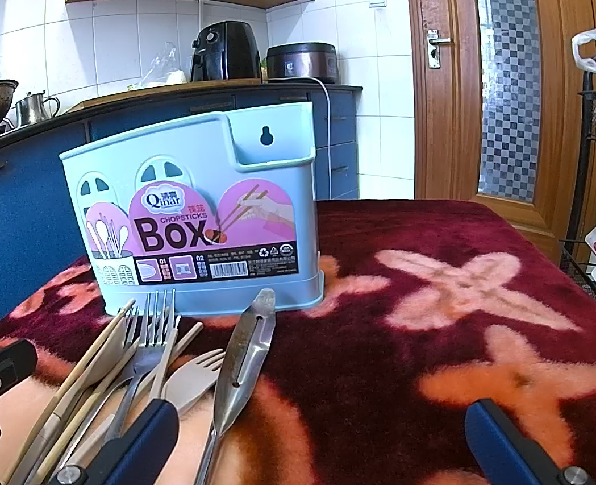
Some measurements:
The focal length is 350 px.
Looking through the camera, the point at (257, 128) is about 26 cm away.
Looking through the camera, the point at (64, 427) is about 13 cm away.
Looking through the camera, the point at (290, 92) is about 119 cm away.
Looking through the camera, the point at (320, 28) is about 154 cm away.
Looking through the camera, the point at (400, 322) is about 21 cm away.
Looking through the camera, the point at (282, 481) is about 11 cm away.
